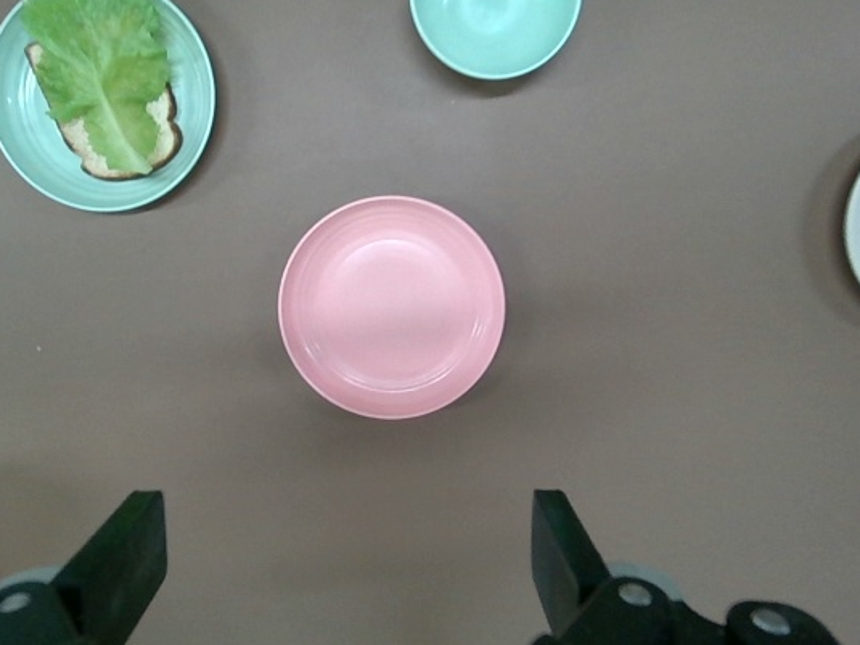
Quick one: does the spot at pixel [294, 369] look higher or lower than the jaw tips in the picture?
Higher

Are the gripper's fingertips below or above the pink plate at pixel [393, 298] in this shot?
Below

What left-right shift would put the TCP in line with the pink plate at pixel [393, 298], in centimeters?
Right by 1.3 cm

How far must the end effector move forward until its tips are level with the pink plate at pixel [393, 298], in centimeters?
40.3 cm

